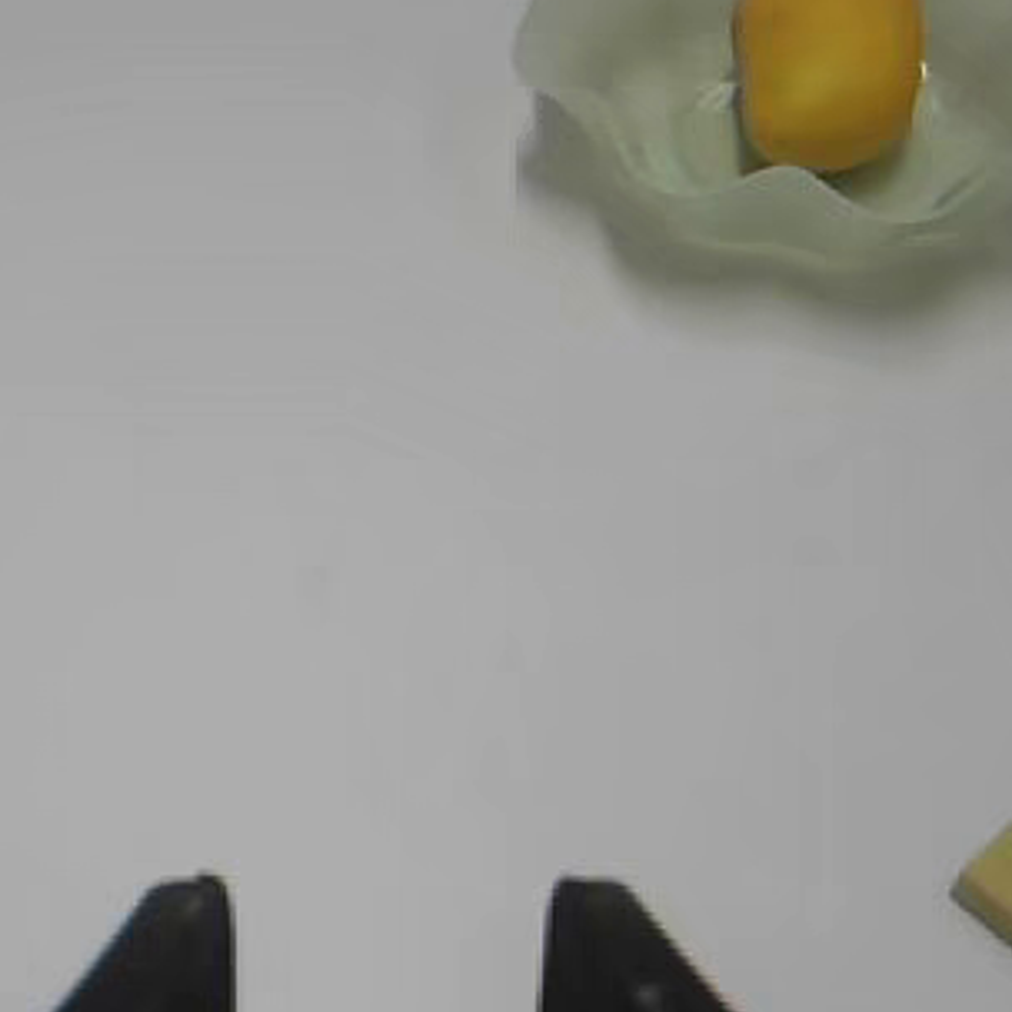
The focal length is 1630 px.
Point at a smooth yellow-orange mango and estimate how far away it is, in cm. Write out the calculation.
Location: (830, 21)
Edges: (737, 51), (920, 51)
Apparent size = 920 - 737 = 183 px
Actual size ≈ 6.0 cm
Depth = focal length × actual size / apparent size = 1630 × 6.0 / 183 = 53.4 cm
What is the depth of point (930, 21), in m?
0.61
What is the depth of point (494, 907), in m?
0.39
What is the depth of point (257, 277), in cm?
54.7
